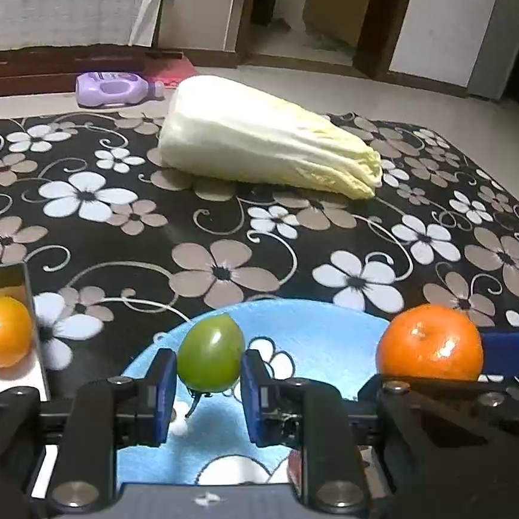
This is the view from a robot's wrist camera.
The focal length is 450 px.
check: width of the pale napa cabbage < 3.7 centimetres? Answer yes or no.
no

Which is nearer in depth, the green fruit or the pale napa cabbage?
green fruit

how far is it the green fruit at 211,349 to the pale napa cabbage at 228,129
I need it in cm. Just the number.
23.4

